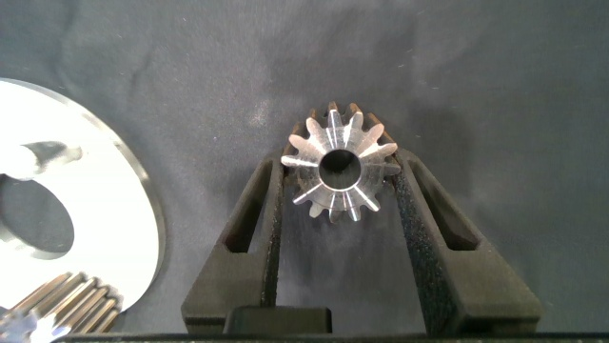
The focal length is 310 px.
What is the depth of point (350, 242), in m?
0.152
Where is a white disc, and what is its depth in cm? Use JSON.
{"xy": [100, 184], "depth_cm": 14.4}
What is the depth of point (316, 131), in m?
0.108
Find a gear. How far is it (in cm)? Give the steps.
Location: (335, 142)
Edges: (302, 137), (376, 192)
Size in pixels = sqrt((376 - 302)^2 + (192 - 137)^2) = 92 px
Real size: about 3.3 cm
Depth = focal length * real size / size in pixels = 310 * 3.3 / 92 = 11.1 cm
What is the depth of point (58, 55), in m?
0.132
